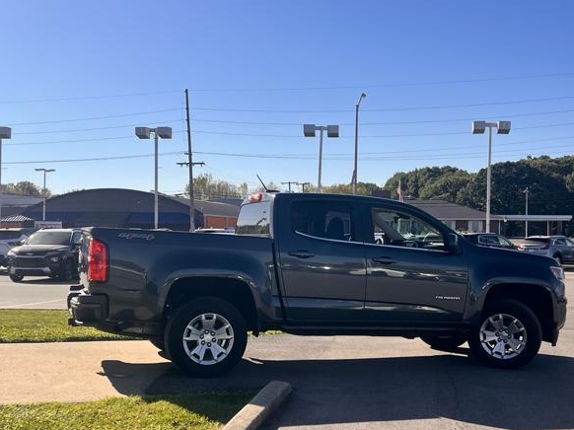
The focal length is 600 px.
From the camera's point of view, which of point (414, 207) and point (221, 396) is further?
point (414, 207)

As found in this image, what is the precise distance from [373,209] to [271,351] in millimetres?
2616

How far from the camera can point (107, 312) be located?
6378 millimetres

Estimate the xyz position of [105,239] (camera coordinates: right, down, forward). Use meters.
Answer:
(-1.93, 0.26, 6.43)

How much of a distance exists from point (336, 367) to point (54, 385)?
10.7ft

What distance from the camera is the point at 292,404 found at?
18.9 ft

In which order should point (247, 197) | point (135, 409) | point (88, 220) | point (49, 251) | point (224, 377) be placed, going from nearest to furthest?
1. point (135, 409)
2. point (224, 377)
3. point (247, 197)
4. point (49, 251)
5. point (88, 220)

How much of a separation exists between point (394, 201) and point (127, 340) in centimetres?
451

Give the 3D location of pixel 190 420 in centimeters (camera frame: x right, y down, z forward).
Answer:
(-80, 170, 498)

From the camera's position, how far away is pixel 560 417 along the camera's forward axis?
18.0ft

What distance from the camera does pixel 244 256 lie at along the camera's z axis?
6684 millimetres

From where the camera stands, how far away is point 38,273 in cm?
1988

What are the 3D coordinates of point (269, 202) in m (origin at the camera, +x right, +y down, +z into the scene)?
(-0.21, -0.15, 7.29)

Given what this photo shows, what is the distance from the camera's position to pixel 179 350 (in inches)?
257

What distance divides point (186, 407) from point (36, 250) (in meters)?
16.2

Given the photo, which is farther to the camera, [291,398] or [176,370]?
[176,370]

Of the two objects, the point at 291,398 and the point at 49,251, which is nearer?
the point at 291,398

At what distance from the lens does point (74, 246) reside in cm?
2083

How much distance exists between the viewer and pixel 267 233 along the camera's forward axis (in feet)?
23.2

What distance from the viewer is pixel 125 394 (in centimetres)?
594

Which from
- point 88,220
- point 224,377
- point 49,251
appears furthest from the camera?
point 88,220

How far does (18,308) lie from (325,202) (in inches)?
344

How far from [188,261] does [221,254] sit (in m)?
0.36
